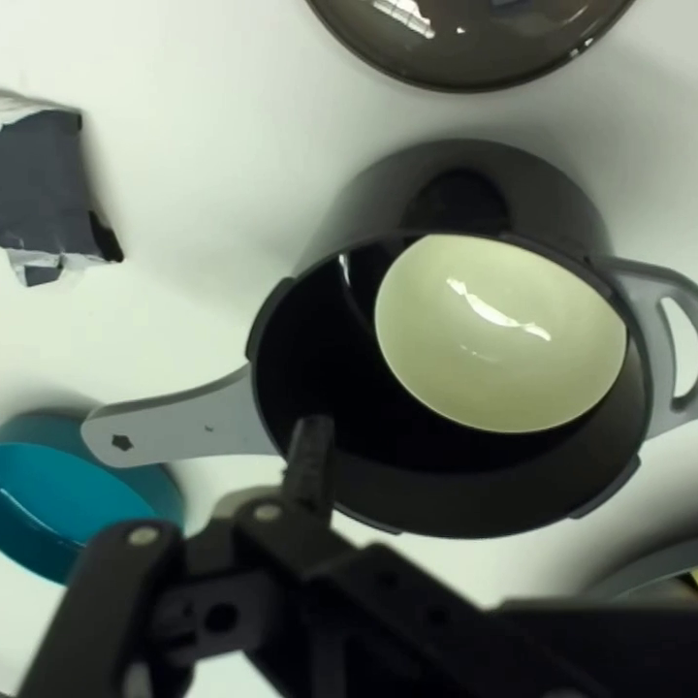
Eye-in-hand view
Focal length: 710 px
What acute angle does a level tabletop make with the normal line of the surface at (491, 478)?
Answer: Roughly 10°.
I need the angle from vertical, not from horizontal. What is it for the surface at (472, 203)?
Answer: Roughly 6°.
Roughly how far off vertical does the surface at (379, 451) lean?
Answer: Roughly 21°.
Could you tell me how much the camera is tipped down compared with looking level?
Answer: Roughly 52°.
